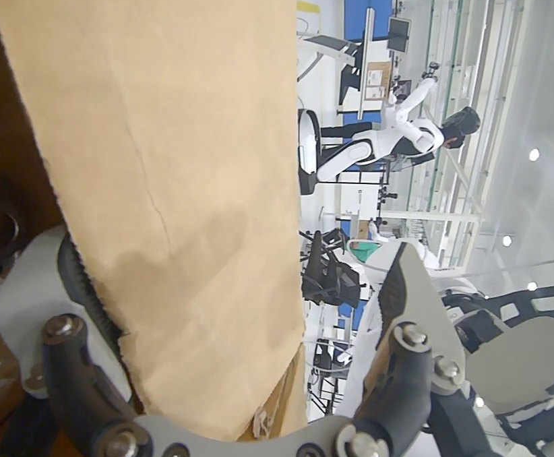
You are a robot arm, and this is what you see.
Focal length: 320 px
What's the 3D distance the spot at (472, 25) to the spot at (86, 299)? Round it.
approx 8.18 m
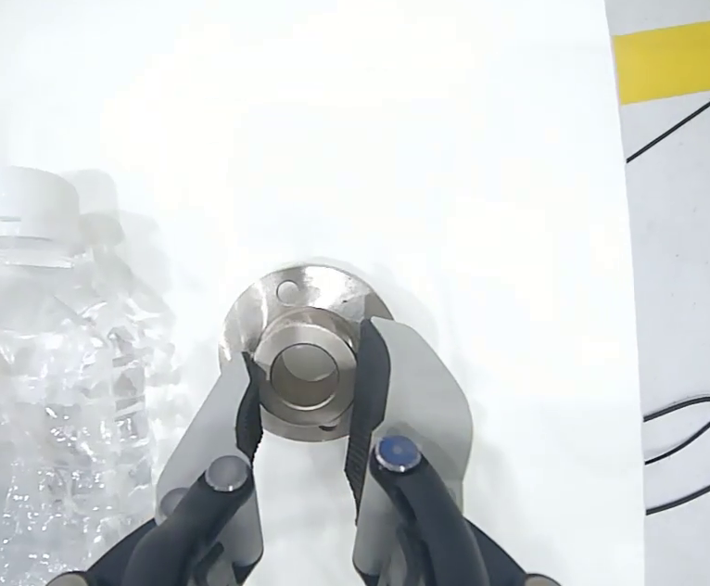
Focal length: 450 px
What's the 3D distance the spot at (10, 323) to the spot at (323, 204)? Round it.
approx 0.10 m
